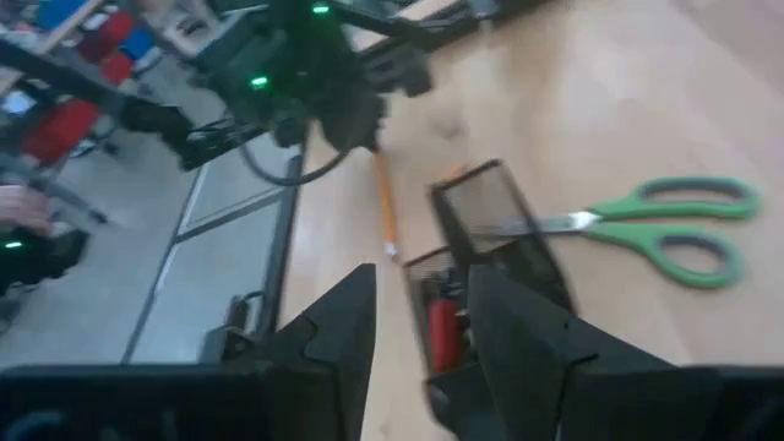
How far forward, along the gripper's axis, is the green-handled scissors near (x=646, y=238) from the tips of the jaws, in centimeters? 16.0 centimeters
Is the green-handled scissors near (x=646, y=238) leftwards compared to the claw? no
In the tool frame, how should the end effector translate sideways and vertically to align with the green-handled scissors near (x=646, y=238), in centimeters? right by 17.0 centimeters and down by 5.5 centimeters
